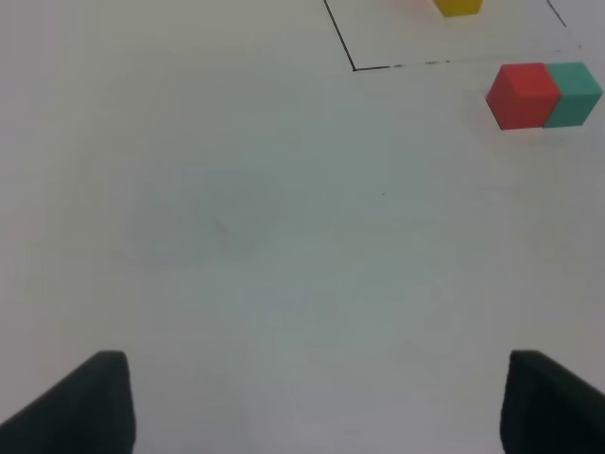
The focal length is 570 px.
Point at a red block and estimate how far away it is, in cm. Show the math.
Position in the image: (524, 96)
Opposite edges: (487, 98), (560, 94)
Size in pixels = sqrt((560 - 487)^2 + (98 - 94)^2) = 73 px
Physical size: about 5.9 cm
Distance from the camera = focal length * physical size / size in pixels = 570 * 5.9 / 73 = 46.1 cm
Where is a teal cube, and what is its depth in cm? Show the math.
Position in the image: (580, 90)
Opposite edges: (573, 125), (575, 62)
Size in pixels = sqrt((575 - 573)^2 + (125 - 62)^2) = 63 px
Physical size: about 5.1 cm
Distance from the camera = focal length * physical size / size in pixels = 570 * 5.1 / 63 = 46.1 cm
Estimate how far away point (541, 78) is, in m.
0.465
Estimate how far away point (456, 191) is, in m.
0.438
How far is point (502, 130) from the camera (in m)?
0.479
